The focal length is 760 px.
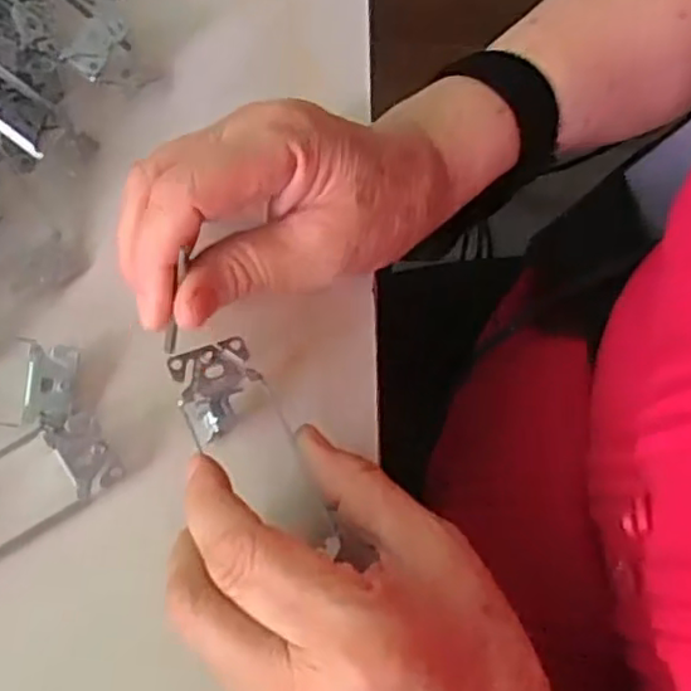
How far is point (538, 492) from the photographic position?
0.373 m

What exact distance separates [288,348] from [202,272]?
0.262 feet

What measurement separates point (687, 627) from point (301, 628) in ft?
0.347

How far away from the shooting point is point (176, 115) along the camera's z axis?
1.211 feet

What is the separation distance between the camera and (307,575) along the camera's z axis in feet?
0.752

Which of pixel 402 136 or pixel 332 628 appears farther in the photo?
pixel 402 136

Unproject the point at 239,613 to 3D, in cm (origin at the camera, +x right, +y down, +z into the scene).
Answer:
(-3.4, 8.0, 23.2)

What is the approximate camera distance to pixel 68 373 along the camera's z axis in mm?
297

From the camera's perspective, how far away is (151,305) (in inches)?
10.06

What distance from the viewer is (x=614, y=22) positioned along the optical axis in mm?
337

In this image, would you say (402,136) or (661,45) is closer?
(402,136)

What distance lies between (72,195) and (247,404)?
130 mm

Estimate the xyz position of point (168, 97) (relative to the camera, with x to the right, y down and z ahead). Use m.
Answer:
(-0.092, -0.126, 0.367)

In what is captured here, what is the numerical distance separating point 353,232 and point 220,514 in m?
0.109

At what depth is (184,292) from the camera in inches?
10.00

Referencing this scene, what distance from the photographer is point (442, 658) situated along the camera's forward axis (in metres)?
0.237

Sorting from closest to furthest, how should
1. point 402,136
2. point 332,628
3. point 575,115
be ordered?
point 332,628 < point 402,136 < point 575,115

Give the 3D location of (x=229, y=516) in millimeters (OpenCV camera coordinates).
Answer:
(-39, 54, 241)

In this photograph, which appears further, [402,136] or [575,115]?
[575,115]

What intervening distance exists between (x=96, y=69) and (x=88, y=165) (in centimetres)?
4.6

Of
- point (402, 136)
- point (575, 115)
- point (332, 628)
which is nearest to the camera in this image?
point (332, 628)

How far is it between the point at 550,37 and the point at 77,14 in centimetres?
22.8

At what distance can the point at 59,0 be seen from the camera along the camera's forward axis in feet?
1.176
